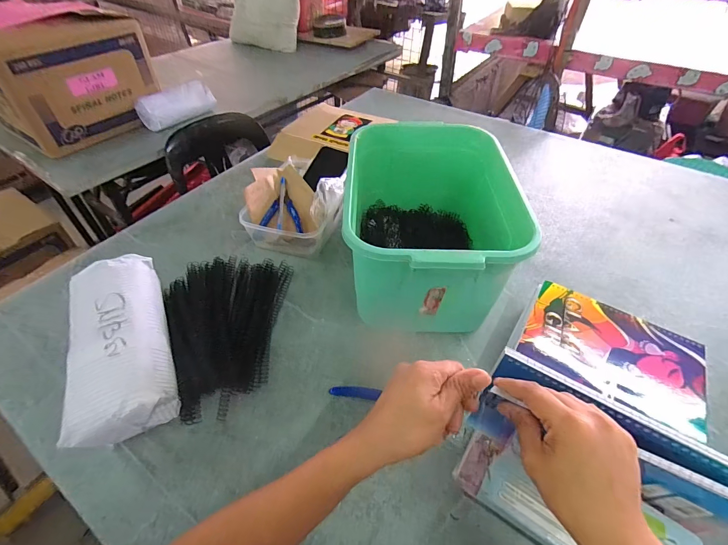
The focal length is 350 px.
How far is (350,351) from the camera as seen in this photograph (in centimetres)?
52.2

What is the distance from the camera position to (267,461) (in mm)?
418

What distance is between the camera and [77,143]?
1.187m

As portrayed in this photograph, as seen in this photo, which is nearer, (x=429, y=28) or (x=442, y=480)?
(x=442, y=480)

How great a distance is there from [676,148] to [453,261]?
2.455 metres

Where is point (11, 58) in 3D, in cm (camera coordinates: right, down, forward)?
(-107.1, -65.0, 105.8)

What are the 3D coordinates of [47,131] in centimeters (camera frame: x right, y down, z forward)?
(-104.7, -46.6, 115.3)

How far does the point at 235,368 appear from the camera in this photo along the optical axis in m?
0.483

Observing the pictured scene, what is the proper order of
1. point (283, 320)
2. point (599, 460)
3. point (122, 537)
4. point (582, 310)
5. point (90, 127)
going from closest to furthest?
1. point (599, 460)
2. point (122, 537)
3. point (582, 310)
4. point (283, 320)
5. point (90, 127)

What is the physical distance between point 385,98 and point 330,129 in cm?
45.6

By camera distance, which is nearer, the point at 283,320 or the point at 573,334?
the point at 573,334

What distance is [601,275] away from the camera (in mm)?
625

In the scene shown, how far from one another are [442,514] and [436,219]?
49.3cm

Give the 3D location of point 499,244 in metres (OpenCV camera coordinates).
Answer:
(0.202, -0.042, 0.518)

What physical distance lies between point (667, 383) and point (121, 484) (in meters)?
0.643

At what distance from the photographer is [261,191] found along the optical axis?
0.671 m

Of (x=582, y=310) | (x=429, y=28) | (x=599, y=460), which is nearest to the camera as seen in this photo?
(x=599, y=460)

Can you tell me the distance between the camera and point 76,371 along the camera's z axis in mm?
413

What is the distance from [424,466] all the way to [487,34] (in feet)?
6.978

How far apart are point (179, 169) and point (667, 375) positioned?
135.3 cm

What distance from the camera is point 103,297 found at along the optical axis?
47.8cm

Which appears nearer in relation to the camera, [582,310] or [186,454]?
[186,454]

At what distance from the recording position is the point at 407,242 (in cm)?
65.7
